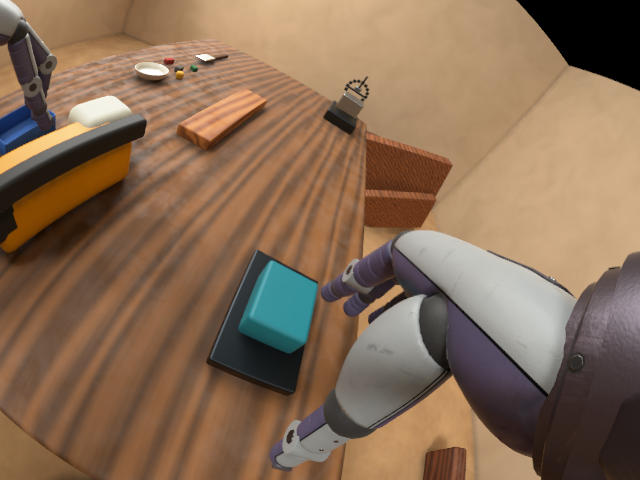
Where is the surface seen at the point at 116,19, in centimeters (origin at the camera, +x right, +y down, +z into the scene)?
(-255.6, -276.9, 204.0)

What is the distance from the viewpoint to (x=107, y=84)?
0.510 meters

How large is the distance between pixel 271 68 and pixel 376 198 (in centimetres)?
120.6

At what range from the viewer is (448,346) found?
6.6 centimetres

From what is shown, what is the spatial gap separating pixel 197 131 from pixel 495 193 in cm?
286.8

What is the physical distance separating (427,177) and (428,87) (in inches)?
47.72

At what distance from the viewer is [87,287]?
0.882ft

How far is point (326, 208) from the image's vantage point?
26.30 inches

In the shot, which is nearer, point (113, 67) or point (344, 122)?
point (113, 67)

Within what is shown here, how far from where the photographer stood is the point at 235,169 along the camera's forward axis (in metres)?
0.576

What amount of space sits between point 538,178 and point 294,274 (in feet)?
8.769

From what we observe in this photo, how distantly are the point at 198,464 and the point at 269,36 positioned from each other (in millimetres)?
3275

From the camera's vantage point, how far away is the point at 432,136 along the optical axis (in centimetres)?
286.7

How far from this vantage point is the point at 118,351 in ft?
0.825

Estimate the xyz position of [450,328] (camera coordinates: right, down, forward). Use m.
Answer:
(0.035, 0.024, 0.066)

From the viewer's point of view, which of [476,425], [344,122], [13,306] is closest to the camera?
[13,306]

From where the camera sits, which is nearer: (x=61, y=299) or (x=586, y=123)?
(x=61, y=299)

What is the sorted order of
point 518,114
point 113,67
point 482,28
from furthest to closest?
1. point 518,114
2. point 482,28
3. point 113,67

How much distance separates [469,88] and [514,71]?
0.615 meters

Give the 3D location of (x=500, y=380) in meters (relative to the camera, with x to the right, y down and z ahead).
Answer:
(0.038, 0.030, 0.045)

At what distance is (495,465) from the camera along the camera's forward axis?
1.114 meters

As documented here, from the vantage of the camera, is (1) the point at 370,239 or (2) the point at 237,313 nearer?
(2) the point at 237,313

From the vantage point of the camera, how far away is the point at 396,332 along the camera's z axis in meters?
0.078
